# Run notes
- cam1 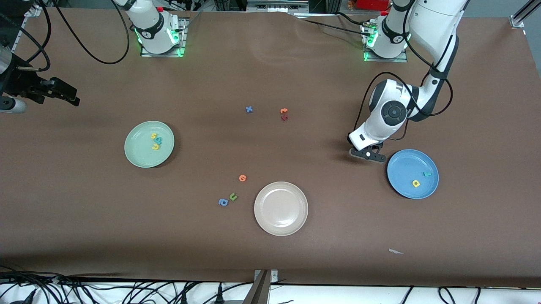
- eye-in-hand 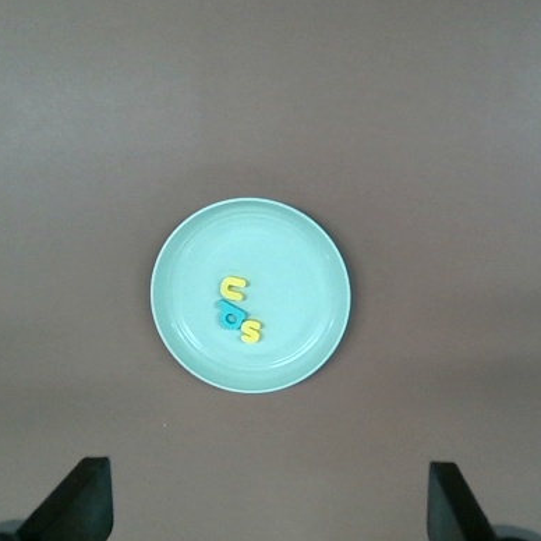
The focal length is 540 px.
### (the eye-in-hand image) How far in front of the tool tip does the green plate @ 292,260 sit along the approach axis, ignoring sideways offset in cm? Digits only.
39.0

